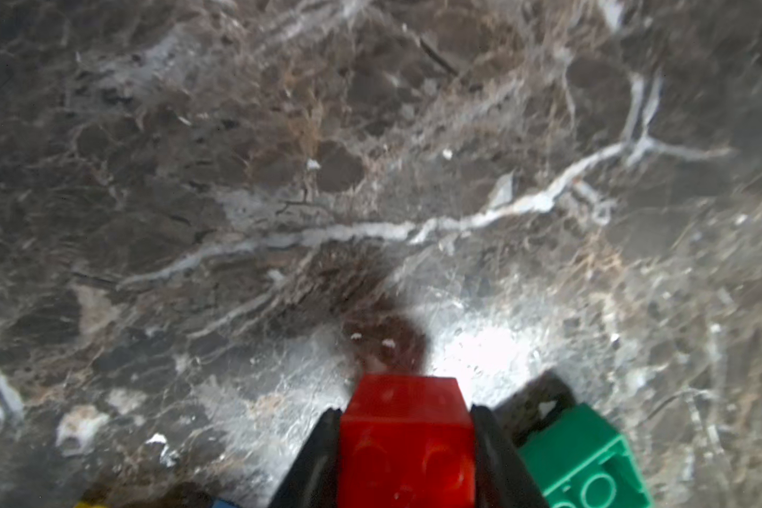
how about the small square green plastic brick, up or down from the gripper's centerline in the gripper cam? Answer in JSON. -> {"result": "down"}
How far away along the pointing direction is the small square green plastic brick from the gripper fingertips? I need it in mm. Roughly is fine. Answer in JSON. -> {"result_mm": 13}
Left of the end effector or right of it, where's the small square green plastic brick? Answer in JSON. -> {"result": "right"}
